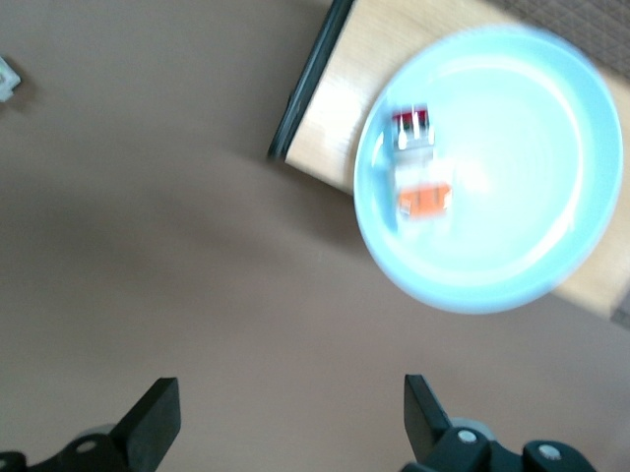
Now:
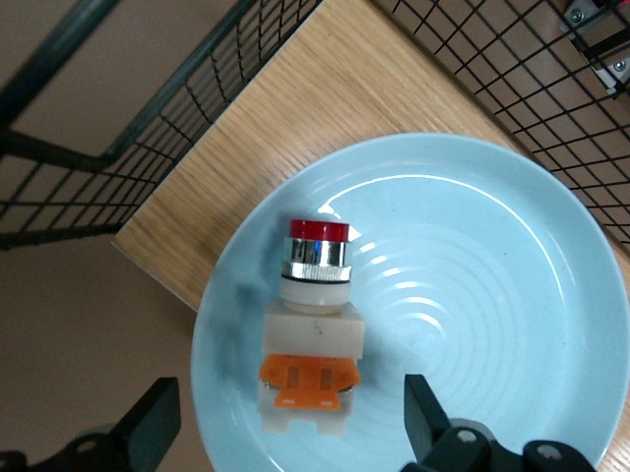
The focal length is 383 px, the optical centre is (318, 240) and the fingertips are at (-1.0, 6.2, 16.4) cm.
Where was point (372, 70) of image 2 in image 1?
[415, 4]
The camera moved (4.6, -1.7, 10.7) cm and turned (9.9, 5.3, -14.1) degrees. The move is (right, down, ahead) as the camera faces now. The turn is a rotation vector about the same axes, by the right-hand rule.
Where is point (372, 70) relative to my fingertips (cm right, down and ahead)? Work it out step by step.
Match in image 1: (415, 4)
Lens distortion: small
Corrected for the turn = (415, 4) rotated by (-9.9, -5.3, 14.1) degrees = (413, 114)
Shift in y = 114 − 70 = 44 px
Pixels from centre = 114 − 240 = -126 px
Depth = (focal length × move down − pixels from centre × move ahead) / shift = (383 × (-1.7) − (-126) × 10.7) / 44 = (-651.1 − (-1348.2)) / 44 = 697.1 / 44 = 15.8 cm
Right of the camera = (x − centre x) × depth / focal length = (372 − 318) × 15.8 / 383 = 2.2 cm
Down from the camera = (y − centre y) × depth / focal length = (70 − 240) × 15.8 / 383 = -7.0 cm
Offset = (right, down, depth) − fingertips = (2.2, -7.0, 15.8) − (-1.0, 6.2, 16.4) = (3.2, -13.2, -0.6) cm
If I closed now, would that point be between the fingertips? no
